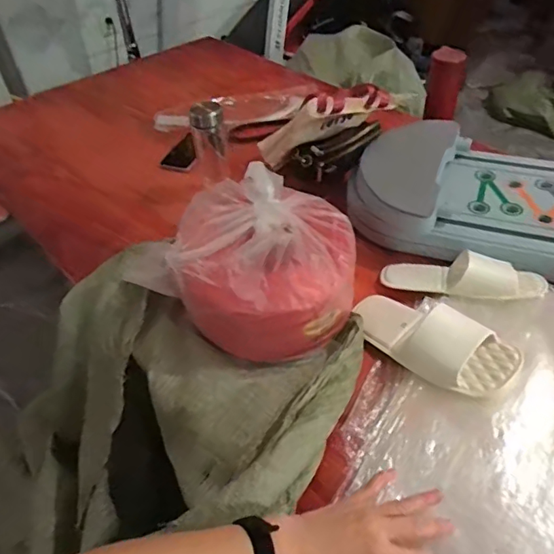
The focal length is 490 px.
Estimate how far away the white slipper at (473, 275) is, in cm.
80.7
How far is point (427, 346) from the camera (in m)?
0.662
